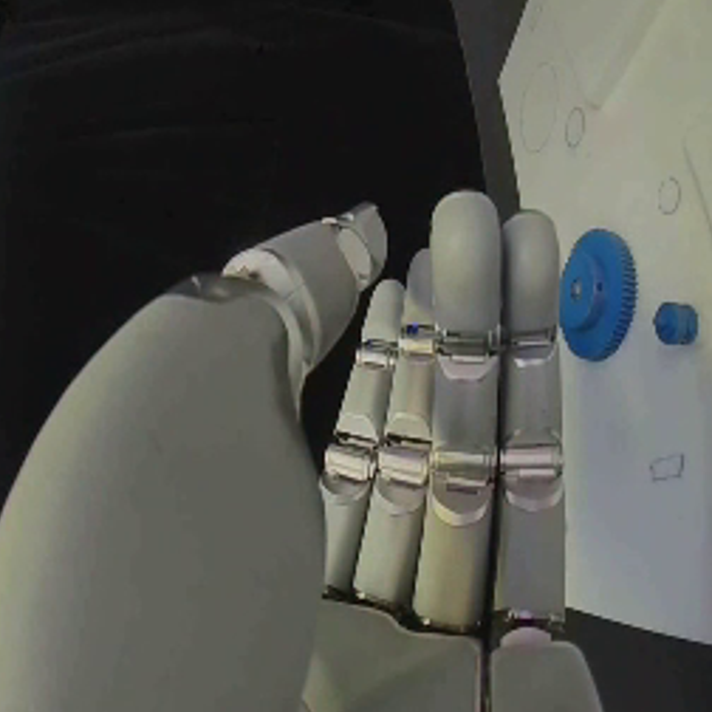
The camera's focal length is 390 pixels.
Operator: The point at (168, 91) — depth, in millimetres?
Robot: about 715 millimetres
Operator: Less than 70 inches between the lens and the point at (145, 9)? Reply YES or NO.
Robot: YES
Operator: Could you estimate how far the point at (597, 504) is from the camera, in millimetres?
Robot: about 193 millimetres
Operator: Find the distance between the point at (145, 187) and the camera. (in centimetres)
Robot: about 66.7 centimetres
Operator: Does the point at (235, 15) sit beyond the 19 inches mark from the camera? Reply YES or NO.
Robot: YES
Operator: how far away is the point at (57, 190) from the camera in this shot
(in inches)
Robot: about 25.5 inches
